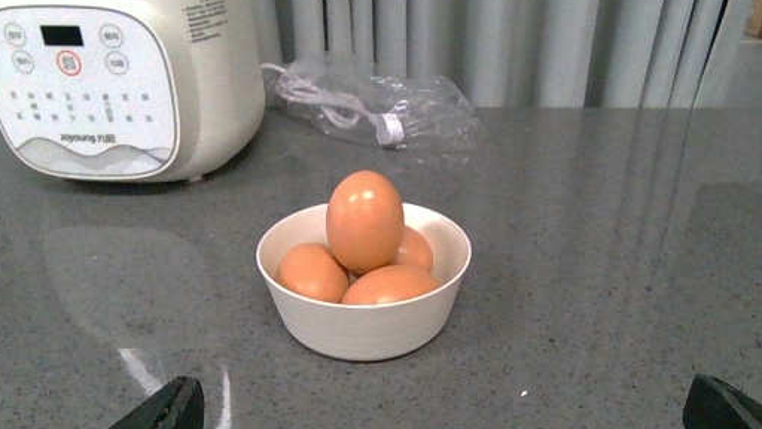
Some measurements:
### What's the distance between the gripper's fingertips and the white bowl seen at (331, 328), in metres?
around 0.200 metres

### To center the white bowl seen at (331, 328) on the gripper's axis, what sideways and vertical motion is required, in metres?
left 0.035 metres and down 0.108 metres

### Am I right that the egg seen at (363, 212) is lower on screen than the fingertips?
no

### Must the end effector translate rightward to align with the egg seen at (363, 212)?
no

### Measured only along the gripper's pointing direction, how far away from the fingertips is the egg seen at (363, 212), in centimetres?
around 20.6 centimetres

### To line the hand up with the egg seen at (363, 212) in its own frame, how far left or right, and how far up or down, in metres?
left 0.019 metres and down 0.064 metres

